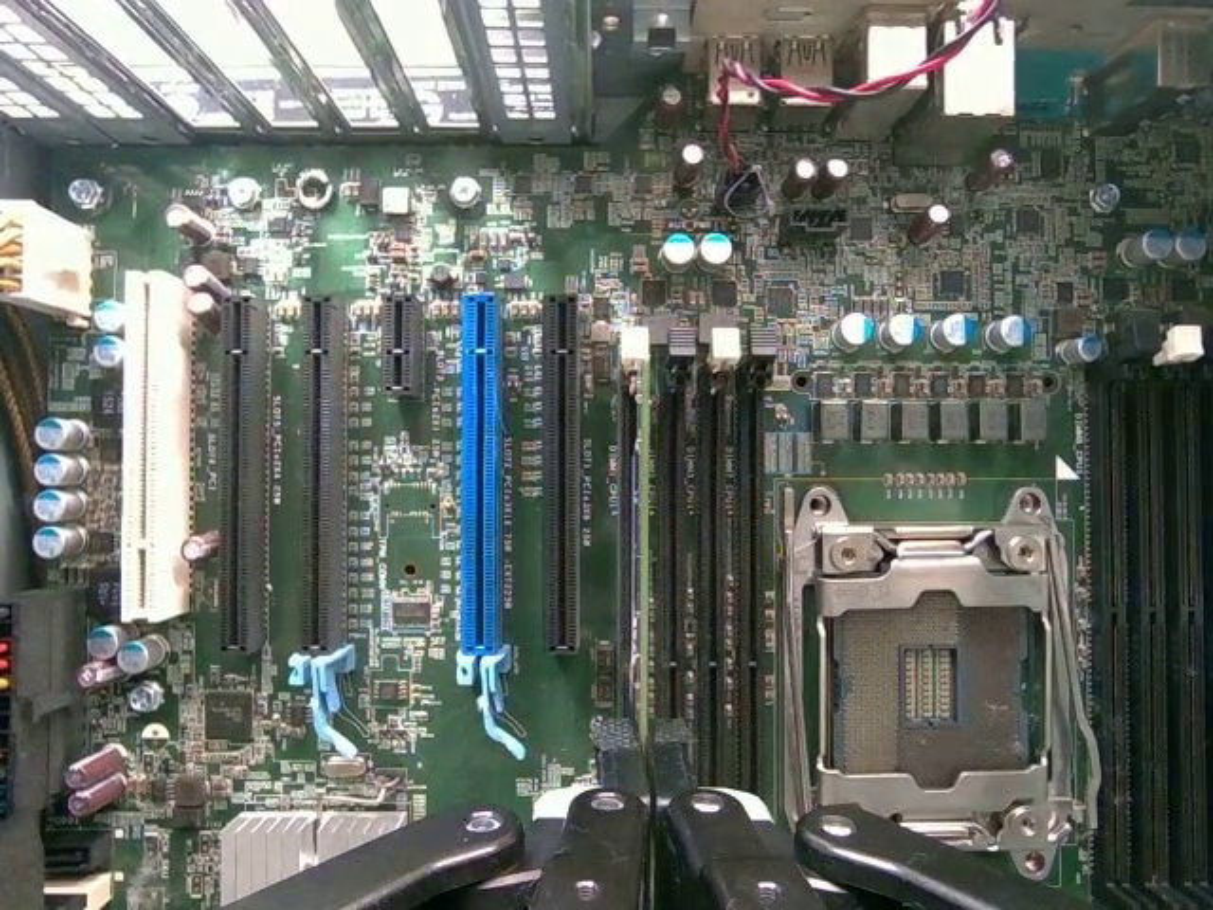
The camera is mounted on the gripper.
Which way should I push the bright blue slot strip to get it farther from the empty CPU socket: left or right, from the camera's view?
left

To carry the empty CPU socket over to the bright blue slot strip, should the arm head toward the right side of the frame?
no

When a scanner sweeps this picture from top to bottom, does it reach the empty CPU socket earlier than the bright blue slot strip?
no

